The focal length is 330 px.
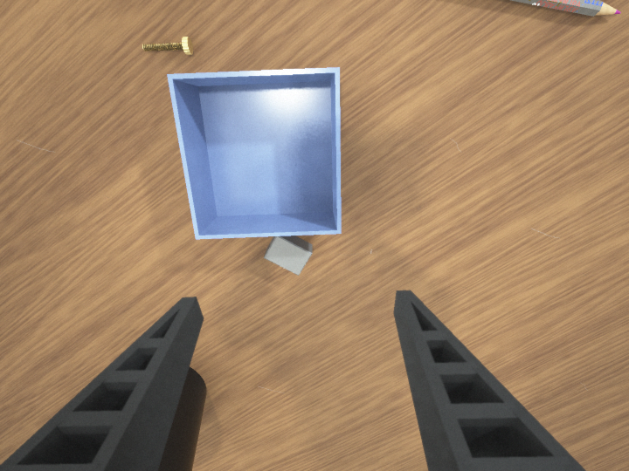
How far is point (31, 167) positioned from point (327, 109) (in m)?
0.207

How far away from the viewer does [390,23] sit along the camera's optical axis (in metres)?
0.198

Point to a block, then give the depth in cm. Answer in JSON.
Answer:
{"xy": [289, 252], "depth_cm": 22.9}

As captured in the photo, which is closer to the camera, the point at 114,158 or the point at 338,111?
the point at 338,111

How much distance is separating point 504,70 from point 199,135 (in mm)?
198

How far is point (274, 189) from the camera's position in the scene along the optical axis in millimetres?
229

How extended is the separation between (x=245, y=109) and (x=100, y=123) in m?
0.098

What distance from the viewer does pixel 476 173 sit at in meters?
0.230

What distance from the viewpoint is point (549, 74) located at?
0.209 meters

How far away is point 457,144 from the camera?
0.732 feet

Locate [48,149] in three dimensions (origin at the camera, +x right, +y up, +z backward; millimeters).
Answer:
(-181, 58, -221)

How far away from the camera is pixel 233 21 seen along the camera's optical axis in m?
0.197

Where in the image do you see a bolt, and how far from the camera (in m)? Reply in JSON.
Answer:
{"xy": [172, 46], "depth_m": 0.196}

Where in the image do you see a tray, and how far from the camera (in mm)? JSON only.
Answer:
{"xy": [260, 151], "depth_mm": 220}

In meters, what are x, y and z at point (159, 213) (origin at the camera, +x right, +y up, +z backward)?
(-0.113, 0.016, -0.238)

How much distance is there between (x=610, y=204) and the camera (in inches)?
9.41

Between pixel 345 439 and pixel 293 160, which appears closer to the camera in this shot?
pixel 293 160

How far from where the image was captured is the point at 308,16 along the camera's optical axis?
197 millimetres

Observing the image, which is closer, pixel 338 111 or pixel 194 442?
pixel 338 111

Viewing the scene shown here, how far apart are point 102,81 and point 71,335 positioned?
20.5 cm
